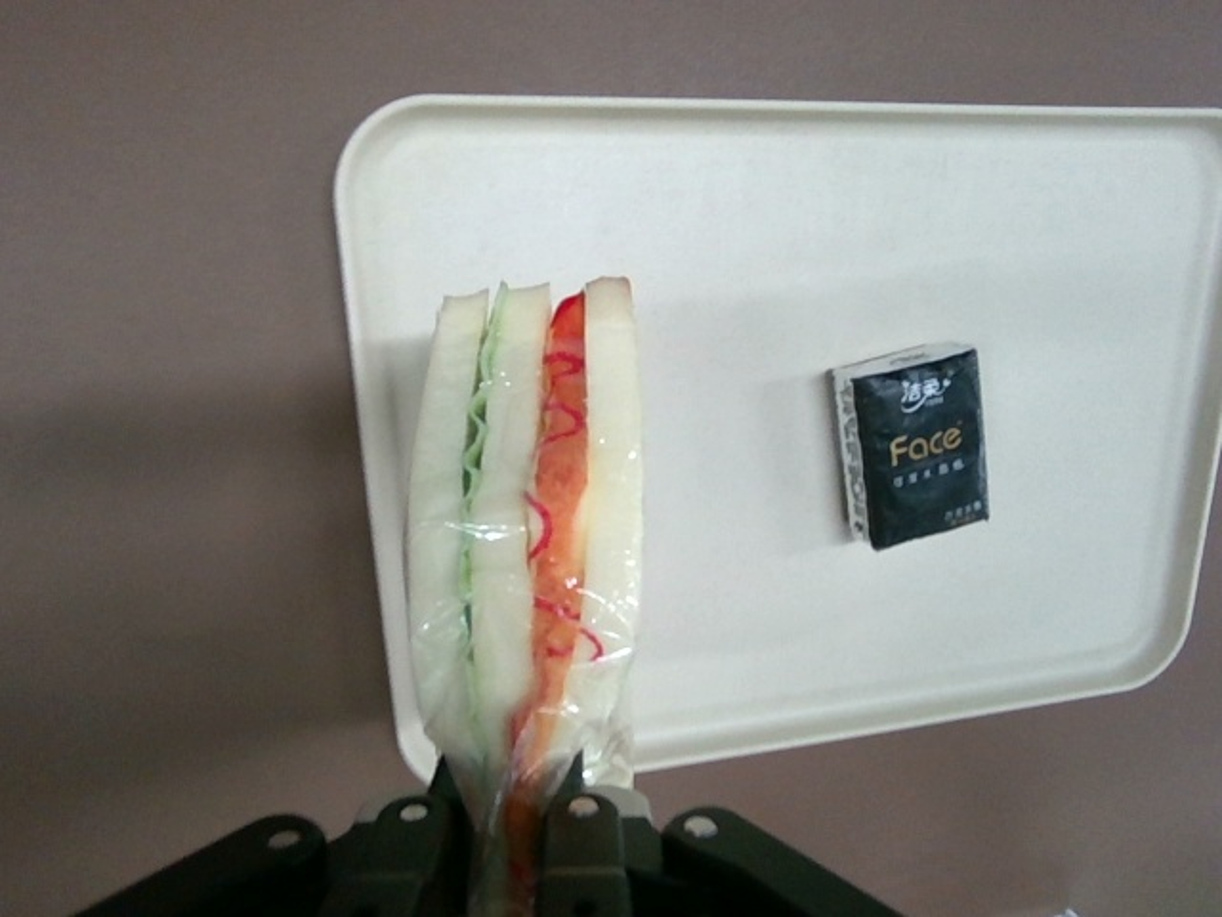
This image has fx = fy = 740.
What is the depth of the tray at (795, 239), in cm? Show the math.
Real size ≈ 27.3 cm
Edges: (779, 104), (779, 746)
Size in the image = 746 - 104 = 642 px
Distance from the camera = focal length × real size / size in the image = 740 × 27.3 / 642 = 31.5 cm
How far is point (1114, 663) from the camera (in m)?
0.375
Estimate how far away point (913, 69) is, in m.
0.286
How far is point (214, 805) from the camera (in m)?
0.295
